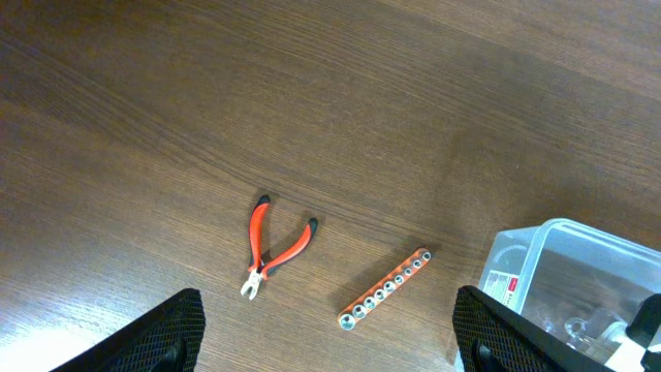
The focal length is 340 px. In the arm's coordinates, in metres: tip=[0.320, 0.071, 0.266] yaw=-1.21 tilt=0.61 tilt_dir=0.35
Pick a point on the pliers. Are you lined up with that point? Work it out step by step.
Pliers: at (260, 270)
Where the gripper would land if lowered straight down: (327, 255)
Error right in the image ≈ -0.072 m
Error up in the image ≈ -0.017 m
Image right, in the arm's axes = (cos(yaw), sin(yaw)) = (cos(-1.21), sin(-1.21)) = (0.353, -0.936)
Image up, in the arm's axes = (-sin(yaw), cos(yaw)) = (0.936, 0.353)
Move = error right * image right + error up * image up = -0.072 * (0.353, -0.936) + (-0.017) * (0.936, 0.353) = (-0.041, 0.061) m
Goal = tip + move = (0.320, 0.071) + (-0.041, 0.061) = (0.279, 0.132) m
Distance to move = sqrt((-0.041)^2 + 0.061^2) = 0.073 m
Lined up (within 0.02 m)? 0.073 >= 0.02, so no
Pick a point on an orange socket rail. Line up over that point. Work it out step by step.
Orange socket rail: at (394, 280)
Where the gripper would land if lowered straight down: (327, 255)
Error right in the image ≈ 0.072 m
Error up in the image ≈ -0.026 m
Image right, in the arm's axes = (cos(yaw), sin(yaw)) = (cos(-1.21), sin(-1.21)) = (0.353, -0.936)
Image up, in the arm's axes = (-sin(yaw), cos(yaw)) = (0.936, 0.353)
Move = error right * image right + error up * image up = 0.072 * (0.353, -0.936) + (-0.026) * (0.936, 0.353) = (0.001, -0.077) m
Goal = tip + move = (0.320, 0.071) + (0.001, -0.077) = (0.321, -0.006) m
Distance to move = sqrt(0.001^2 + (-0.077)^2) = 0.077 m
Lined up before the move (within 0.02 m)? 0.077 >= 0.02, so no
